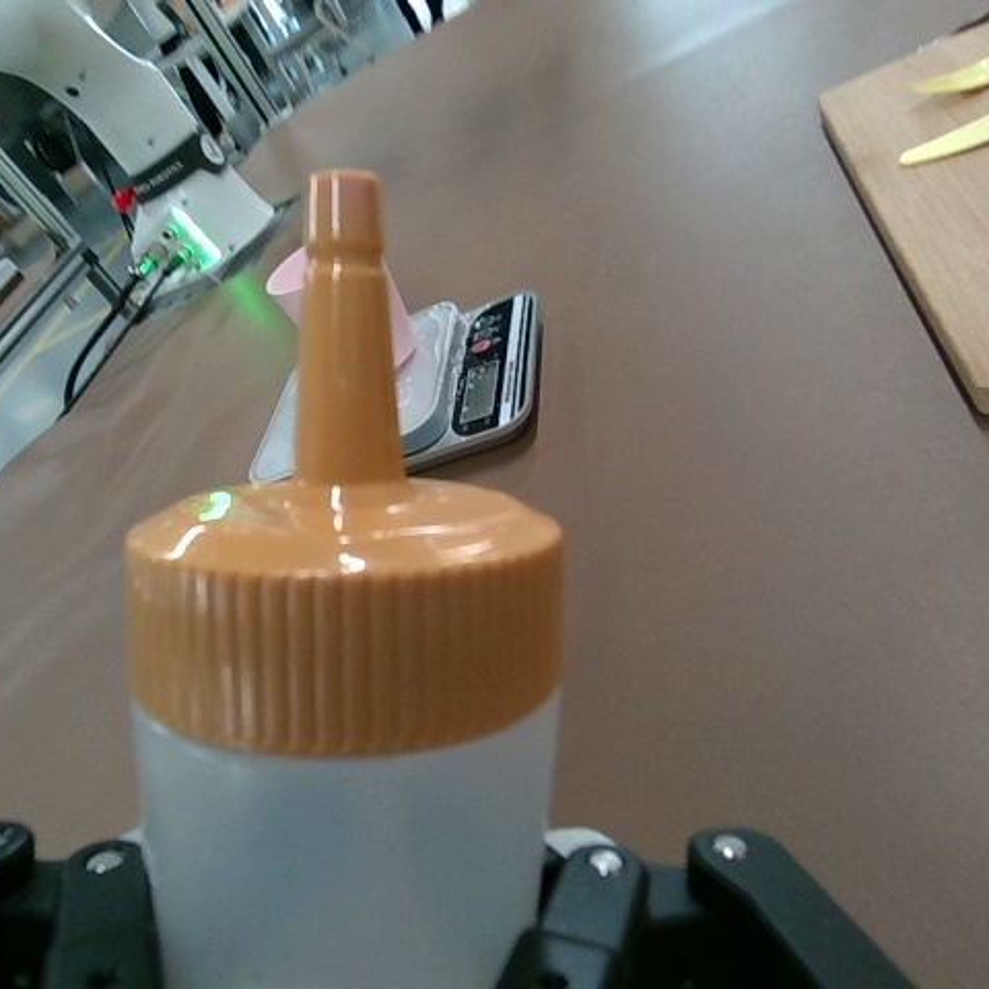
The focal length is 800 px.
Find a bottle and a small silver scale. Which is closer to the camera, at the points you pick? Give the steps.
Bottle: pixel (347, 623), depth ≈ 7.4 cm
Small silver scale: pixel (466, 386), depth ≈ 50.2 cm
Comparison: 7.4 < 50.2
Closer to the camera: bottle
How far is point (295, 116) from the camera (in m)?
1.543
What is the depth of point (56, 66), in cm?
87.8
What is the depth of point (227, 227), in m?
1.025
